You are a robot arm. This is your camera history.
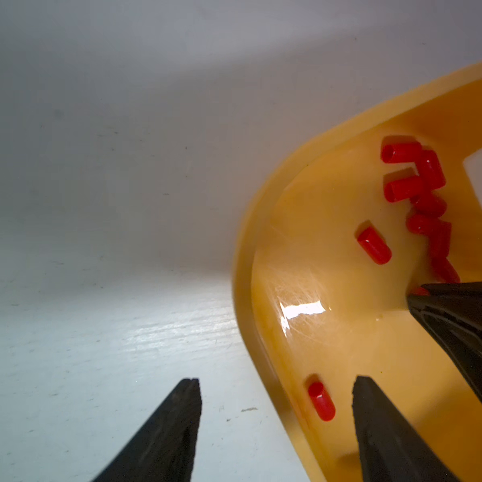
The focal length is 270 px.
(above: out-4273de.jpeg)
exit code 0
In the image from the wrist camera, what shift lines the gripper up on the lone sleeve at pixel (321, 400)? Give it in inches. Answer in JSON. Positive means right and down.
{"right_in": 1.0, "down_in": 3.0}
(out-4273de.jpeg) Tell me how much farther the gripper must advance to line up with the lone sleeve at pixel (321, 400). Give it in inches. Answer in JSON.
{"value_in": 1.9}
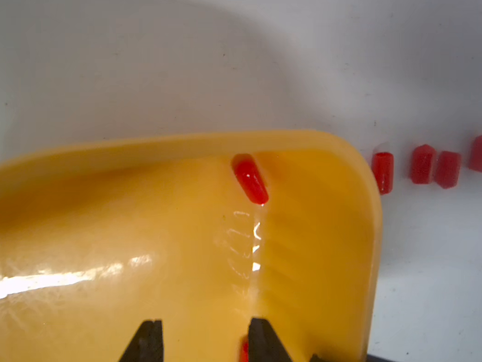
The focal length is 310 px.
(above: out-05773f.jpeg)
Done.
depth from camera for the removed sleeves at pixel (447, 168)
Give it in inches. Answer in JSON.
{"value_in": 8.1}
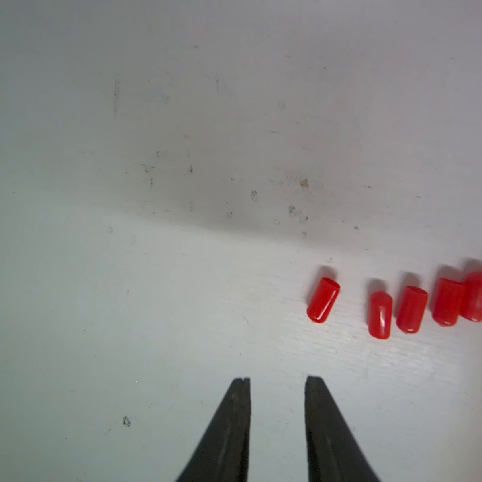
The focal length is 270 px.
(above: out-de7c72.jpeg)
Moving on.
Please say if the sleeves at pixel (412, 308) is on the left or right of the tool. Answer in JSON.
{"value": "right"}
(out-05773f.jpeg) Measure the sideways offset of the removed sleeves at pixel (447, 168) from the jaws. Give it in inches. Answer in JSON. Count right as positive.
{"right_in": 6.3}
